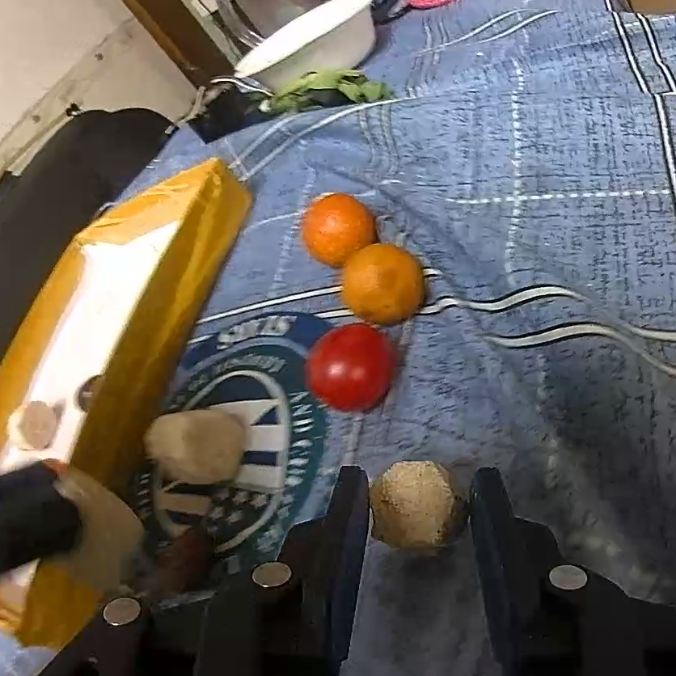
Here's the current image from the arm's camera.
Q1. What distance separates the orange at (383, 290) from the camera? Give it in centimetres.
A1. 17.9 cm

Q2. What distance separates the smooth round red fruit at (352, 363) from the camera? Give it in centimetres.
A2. 16.7 cm

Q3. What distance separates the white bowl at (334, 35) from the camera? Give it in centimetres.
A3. 34.2 cm

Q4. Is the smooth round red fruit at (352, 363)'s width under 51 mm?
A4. yes

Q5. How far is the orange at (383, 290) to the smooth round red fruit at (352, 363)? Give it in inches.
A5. 1.2 in

